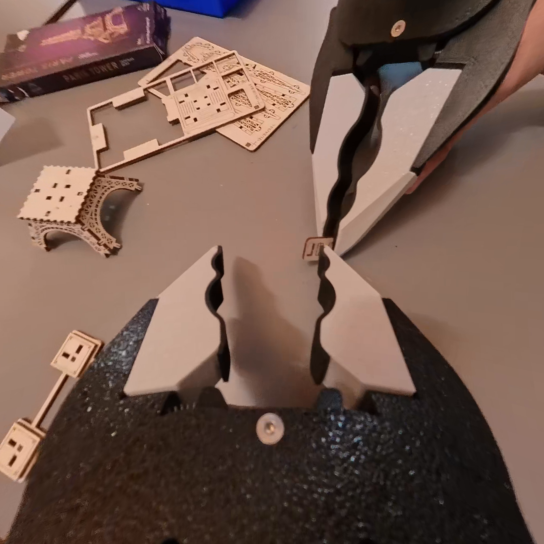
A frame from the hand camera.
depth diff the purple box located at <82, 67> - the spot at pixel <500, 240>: 87 mm
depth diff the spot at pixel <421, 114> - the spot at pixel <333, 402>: 47 mm
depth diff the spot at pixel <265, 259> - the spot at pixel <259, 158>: -30 mm
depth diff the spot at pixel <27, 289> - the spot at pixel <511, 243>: 24 mm
